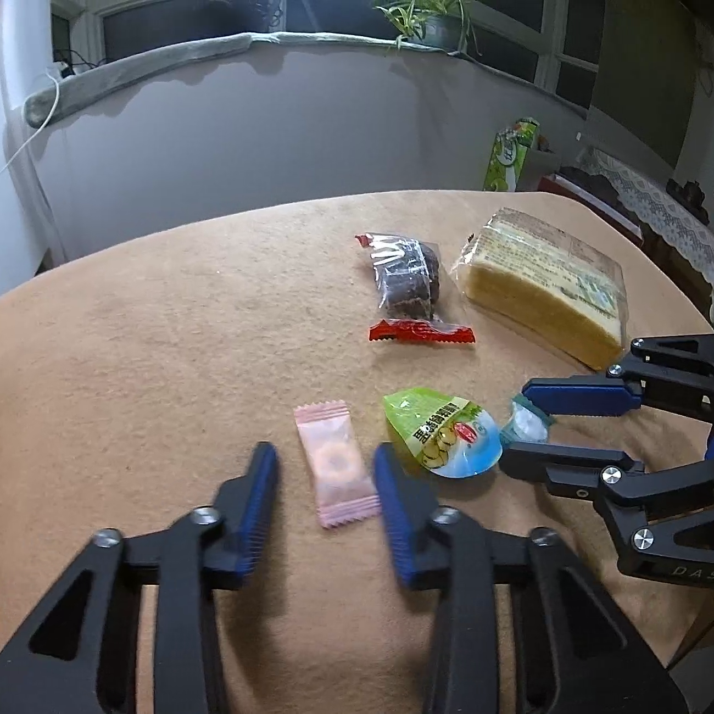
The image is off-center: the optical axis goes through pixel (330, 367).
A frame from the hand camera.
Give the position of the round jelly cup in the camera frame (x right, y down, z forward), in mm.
[42, 24, 114]

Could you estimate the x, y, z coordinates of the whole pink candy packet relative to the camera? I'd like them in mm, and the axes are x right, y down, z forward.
[4, 37, 124]

